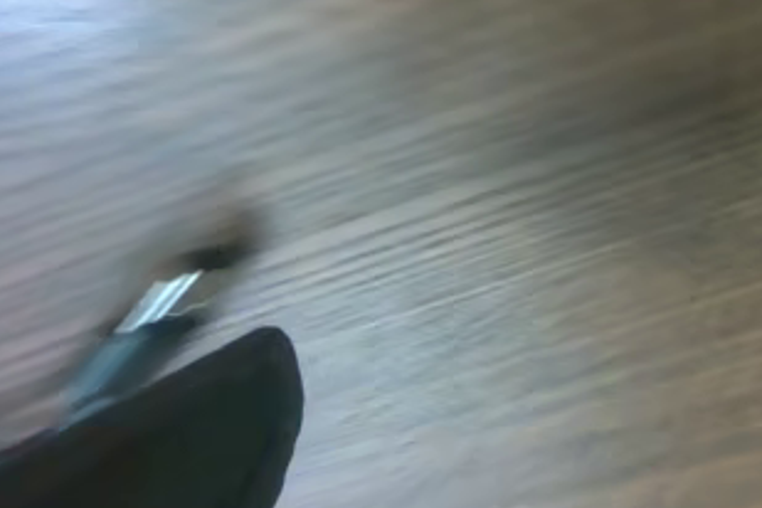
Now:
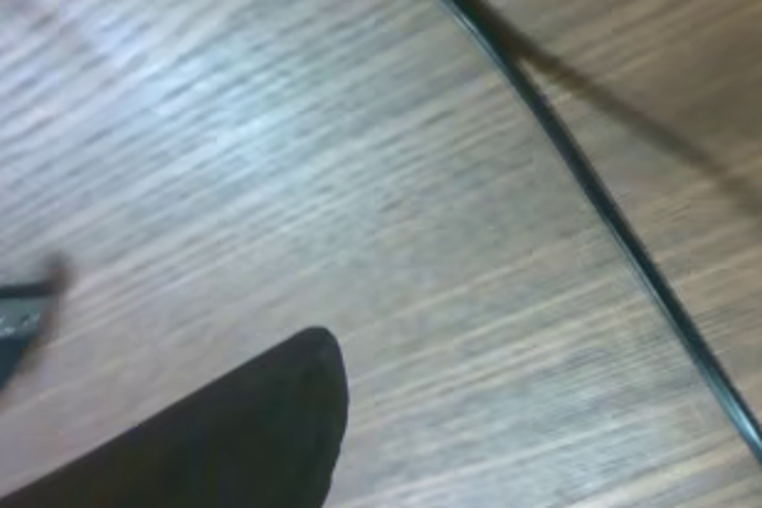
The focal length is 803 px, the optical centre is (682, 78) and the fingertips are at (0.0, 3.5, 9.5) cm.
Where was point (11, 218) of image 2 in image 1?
[197, 159]
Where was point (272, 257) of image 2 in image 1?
[566, 231]
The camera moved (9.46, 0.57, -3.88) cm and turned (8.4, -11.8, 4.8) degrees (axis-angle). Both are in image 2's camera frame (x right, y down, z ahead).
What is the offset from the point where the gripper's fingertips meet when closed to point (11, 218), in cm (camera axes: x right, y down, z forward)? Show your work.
Match in image 1: (197, 159)
Lens distortion: small
With the camera's turn undone = (197, 159) rotated by (-8.4, 11.8, -4.8) degrees = (403, 299)
Parallax in x = 403 - 11 = 392 px
Pixels from centre = 403 - 682 = -279 px
Depth = (focal length * move right - pixels from centre * move ahead) / parallax = (803 * 9.46 - (-279) * (-3.88)) / 392 = (7596.38 - 1082.52) / 392 = 6513.86 / 392 = 16.6 cm
Right of the camera: about -14.1 cm
Down from the camera: about 2.9 cm
Offset = (right, down, depth) - fingertips = (-14.1, 2.9, 16.6) - (0.0, 3.5, 9.5) = (-14.1, -0.6, 7.1) cm
Between the fingers? no
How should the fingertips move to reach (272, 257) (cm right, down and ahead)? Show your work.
Match in image 1: (566, 231)
Lens distortion: small
With the camera's turn undone = (566, 231) rotated by (-8.4, 11.8, -4.8) degrees = (750, 359)
Parallax in x = 750 - 272 = 478 px
Pixels from centre = 750 - 682 = 68 px
Depth = (focal length * move right - pixels from centre * move ahead) / parallax = (803 * 9.46 - 68 * (-3.88)) / 478 = (7596.38 - (-263.84)) / 478 = 7860.22 / 478 = 16.4 cm
Right of the camera = (x - centre x) * depth / focal length = (272 - 682) * 16.4 / 803 = -8.4 cm
Down from the camera = (y - centre y) * depth / focal length = (257 - 78) * 16.4 / 803 = 3.7 cm
Offset = (right, down, depth) - fingertips = (-8.4, 3.7, 16.4) - (0.0, 3.5, 9.5) = (-8.4, 0.2, 6.9) cm
Between the fingers? no
